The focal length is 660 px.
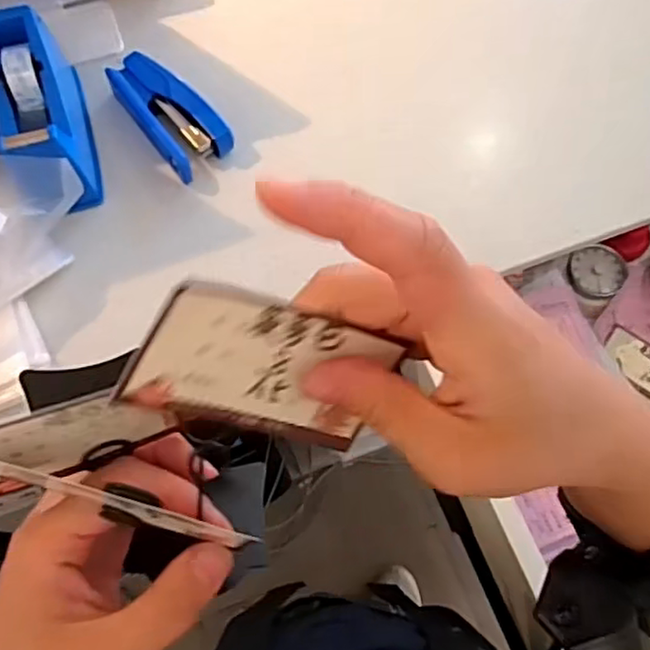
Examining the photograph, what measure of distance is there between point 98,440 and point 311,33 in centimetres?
50.9

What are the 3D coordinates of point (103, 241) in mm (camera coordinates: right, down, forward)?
(-178, -67, 531)

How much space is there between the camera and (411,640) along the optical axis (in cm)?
41.1

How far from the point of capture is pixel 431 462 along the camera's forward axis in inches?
8.22

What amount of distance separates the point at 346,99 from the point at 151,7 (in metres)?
0.196

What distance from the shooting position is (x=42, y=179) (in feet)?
1.521

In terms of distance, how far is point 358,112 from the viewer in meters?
0.639

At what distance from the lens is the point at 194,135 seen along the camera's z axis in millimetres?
540

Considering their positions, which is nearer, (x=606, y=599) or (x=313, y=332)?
(x=313, y=332)

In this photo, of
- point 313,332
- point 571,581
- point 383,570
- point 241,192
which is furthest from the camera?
point 383,570

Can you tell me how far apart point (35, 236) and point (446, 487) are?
398 millimetres

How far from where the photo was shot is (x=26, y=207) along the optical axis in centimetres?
45.9

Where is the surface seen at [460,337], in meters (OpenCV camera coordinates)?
(0.038, 0.004, 0.184)

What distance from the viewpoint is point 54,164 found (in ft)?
1.533

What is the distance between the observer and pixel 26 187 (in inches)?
18.03

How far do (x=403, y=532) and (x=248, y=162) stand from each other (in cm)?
90.5

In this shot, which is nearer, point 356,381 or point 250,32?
point 356,381

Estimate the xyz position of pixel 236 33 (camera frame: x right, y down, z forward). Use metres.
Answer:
(-0.083, -0.272, 0.617)

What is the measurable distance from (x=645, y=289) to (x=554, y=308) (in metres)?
0.142

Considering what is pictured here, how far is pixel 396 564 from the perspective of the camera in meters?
1.243

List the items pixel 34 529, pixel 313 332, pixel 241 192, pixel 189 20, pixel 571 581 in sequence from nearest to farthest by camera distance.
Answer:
pixel 313 332 < pixel 34 529 < pixel 571 581 < pixel 241 192 < pixel 189 20

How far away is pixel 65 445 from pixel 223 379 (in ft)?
0.217

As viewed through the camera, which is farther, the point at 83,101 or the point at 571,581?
the point at 83,101
